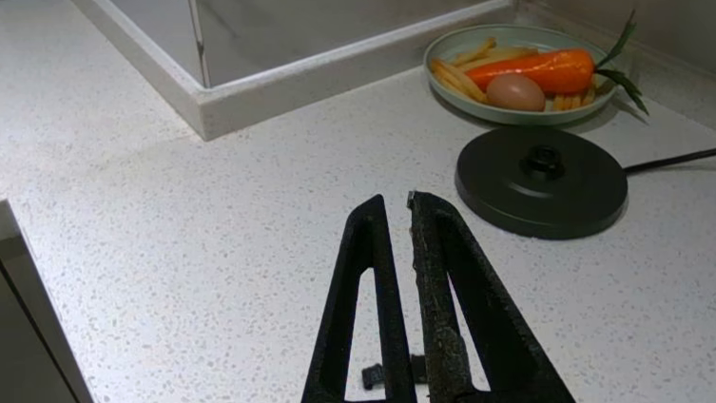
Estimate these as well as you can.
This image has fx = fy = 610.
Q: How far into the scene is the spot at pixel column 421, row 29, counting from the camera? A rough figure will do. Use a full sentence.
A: Looking through the camera, the spot at pixel column 421, row 29 is about 691 millimeters away.
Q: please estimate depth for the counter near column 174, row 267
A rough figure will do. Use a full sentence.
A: Along the camera's viewing axis, the counter near column 174, row 267 is 459 millimeters out.
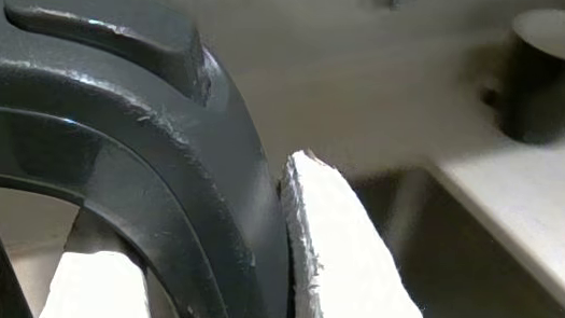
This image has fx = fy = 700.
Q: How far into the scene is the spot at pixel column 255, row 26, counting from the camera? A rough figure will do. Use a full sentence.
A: Looking through the camera, the spot at pixel column 255, row 26 is about 633 millimeters away.
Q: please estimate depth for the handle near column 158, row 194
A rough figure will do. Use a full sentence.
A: Along the camera's viewing axis, the handle near column 158, row 194 is 89 millimeters out.
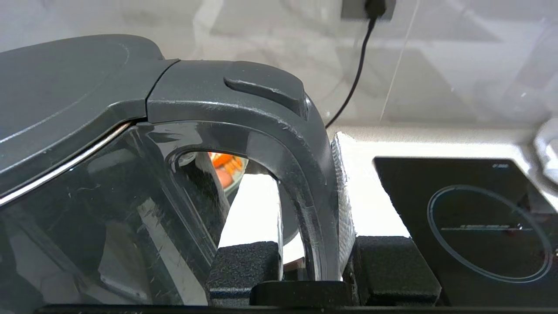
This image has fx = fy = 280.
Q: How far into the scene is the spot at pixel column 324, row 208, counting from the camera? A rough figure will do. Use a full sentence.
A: Looking through the camera, the spot at pixel column 324, row 208 is about 99 millimeters away.
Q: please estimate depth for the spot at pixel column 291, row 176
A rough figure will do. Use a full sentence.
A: Along the camera's viewing axis, the spot at pixel column 291, row 176 is 93 millimeters out.
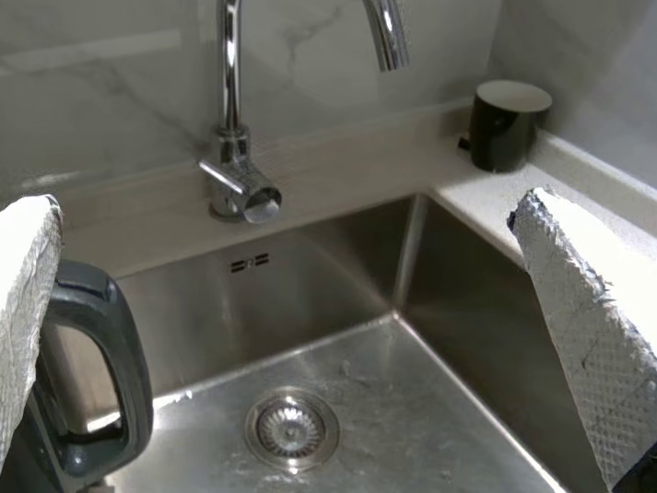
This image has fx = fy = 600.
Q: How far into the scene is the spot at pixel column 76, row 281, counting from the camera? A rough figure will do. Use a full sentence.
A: Looking through the camera, the spot at pixel column 76, row 281 is about 270 millimeters away.
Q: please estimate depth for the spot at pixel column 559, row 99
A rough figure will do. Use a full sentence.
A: Along the camera's viewing axis, the spot at pixel column 559, row 99 is 813 millimeters out.
